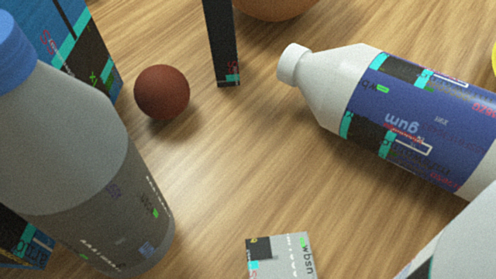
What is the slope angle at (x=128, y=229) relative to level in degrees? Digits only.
90
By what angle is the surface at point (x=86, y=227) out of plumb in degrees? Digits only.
0
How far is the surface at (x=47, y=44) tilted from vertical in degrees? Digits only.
0
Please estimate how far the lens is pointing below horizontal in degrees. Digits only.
53
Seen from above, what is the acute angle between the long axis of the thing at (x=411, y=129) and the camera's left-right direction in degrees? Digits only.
38
